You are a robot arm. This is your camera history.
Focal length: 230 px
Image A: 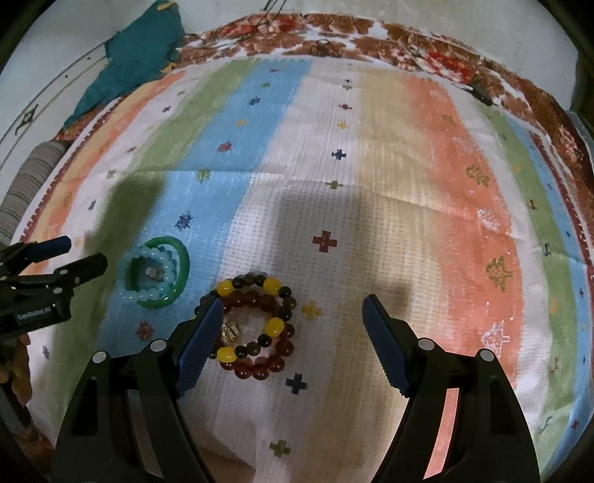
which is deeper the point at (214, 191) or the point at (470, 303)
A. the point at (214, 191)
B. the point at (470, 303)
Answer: A
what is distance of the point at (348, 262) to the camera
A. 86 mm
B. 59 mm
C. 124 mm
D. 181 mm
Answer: D
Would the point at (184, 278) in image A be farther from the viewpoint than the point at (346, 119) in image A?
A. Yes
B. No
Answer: B
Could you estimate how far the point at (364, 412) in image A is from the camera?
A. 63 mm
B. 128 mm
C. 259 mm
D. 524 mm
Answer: B
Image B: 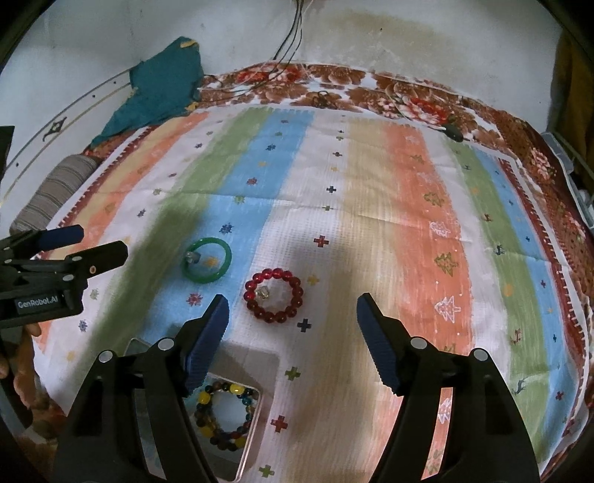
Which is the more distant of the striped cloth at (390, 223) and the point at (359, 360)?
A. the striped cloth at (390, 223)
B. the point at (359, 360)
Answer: A
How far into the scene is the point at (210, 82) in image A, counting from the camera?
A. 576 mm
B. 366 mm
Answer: B
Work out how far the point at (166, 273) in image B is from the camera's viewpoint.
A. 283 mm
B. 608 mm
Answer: A
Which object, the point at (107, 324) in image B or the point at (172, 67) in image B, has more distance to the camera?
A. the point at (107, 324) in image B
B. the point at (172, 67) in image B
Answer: B
